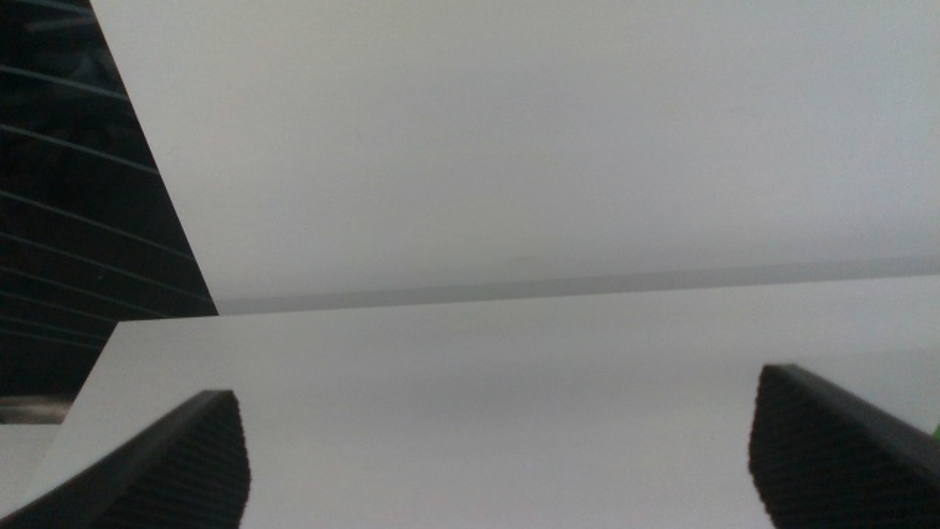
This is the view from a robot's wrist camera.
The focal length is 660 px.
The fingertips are 35.9cm off the table.
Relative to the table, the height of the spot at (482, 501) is 0.0cm.
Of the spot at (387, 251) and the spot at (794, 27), the spot at (794, 27) is higher.
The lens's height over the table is 45.8cm.
